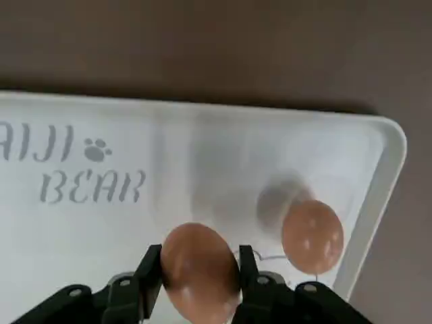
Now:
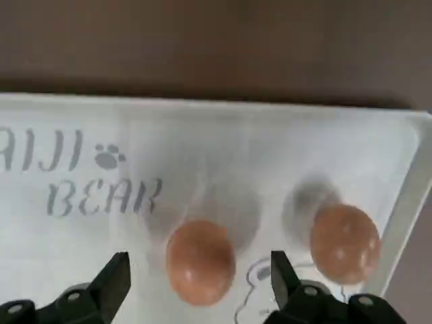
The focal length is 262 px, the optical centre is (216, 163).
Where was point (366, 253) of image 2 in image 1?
[329, 244]
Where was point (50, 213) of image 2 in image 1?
[43, 200]
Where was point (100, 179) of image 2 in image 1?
[89, 171]
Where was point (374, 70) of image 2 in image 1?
[342, 79]
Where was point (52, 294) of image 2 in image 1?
[44, 274]
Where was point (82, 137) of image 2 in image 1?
[73, 132]
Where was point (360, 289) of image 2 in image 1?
[331, 280]
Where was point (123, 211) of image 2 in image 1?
[109, 200]
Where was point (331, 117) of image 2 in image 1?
[302, 120]
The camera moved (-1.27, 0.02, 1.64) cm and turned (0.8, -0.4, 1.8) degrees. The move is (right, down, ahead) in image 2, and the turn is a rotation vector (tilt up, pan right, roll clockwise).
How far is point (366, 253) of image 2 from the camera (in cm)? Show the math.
Same point in image 1: (329, 244)
Lens distortion: small
Without the rotation = (329, 244) rotated by (-0.8, 0.4, -1.8) degrees = (334, 245)
Disparity in x = 334 - 366 = -32 px
Pixels from centre = 334 - 216 = 118 px
Depth = (focal length × move right - pixels from centre × move ahead) / disparity = (262 × (-1.27) - 118 × 1.64) / (-32) = (-332.74 - 193.52) / (-32) = -526.26 / (-32) = 16.4 cm
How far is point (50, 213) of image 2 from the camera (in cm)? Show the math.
Same point in image 1: (43, 200)
Lens distortion: small
Without the rotation = (43, 200) rotated by (-0.8, 0.4, -1.8) degrees = (47, 209)
Disparity in y = 209 - 213 = -4 px, too small to triangulate
Estimated depth ≈ 15.2 cm
